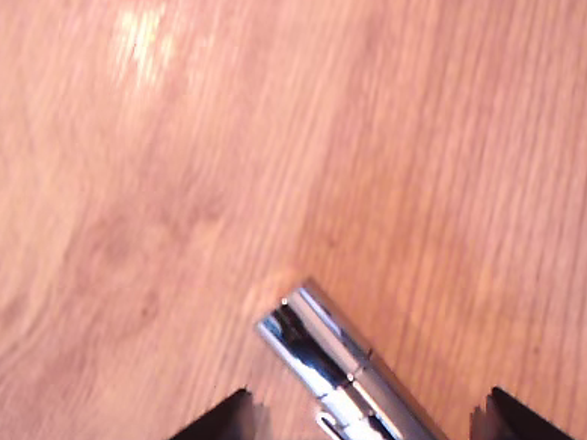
**Question:** depth of the spot at (236,142)
[1] 10 cm [2] 16 cm
**Answer:** 2

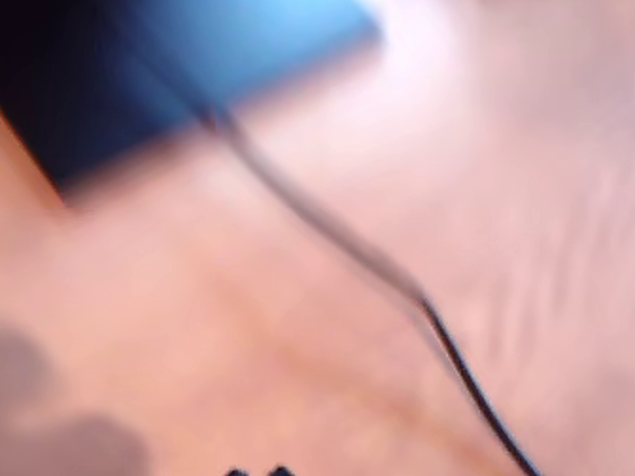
**Question:** depth of the table at (48,301)
[1] 149 cm [2] 35 cm [3] 72 cm [4] 307 cm
**Answer:** 2

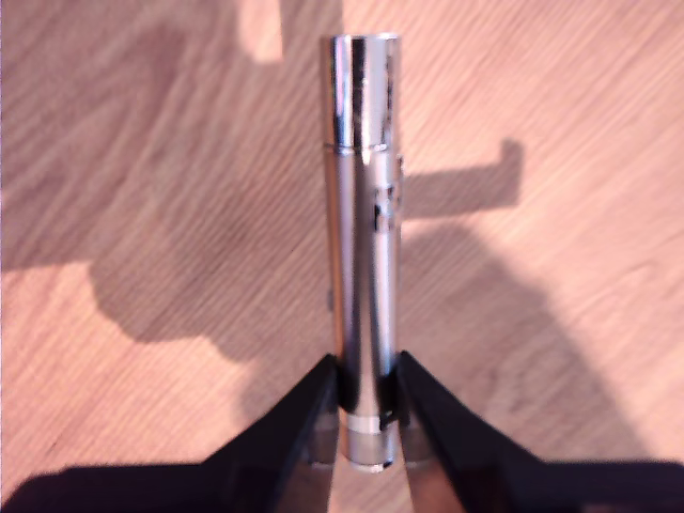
**Question:** depth of the spot at (425,237)
[1] 111 cm [2] 16 cm [3] 31 cm [4] 59 cm
**Answer:** 2

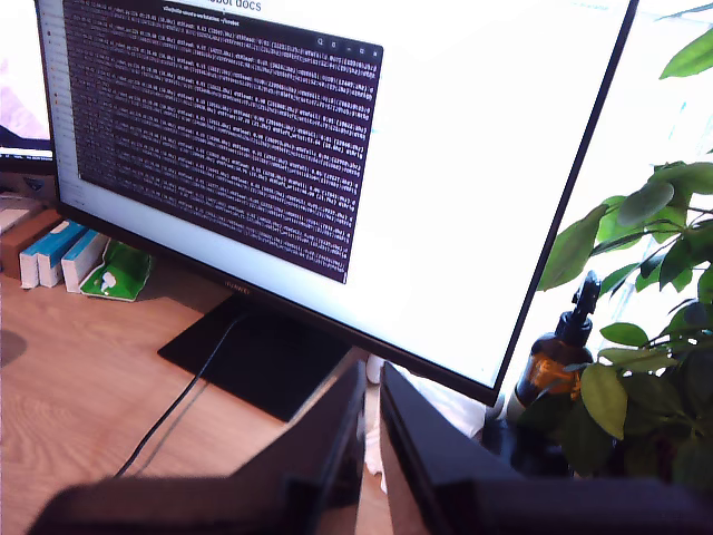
**Question:** depth of the brown bottle at (553,367)
[1] 25 cm [2] 49 cm
**Answer:** 2

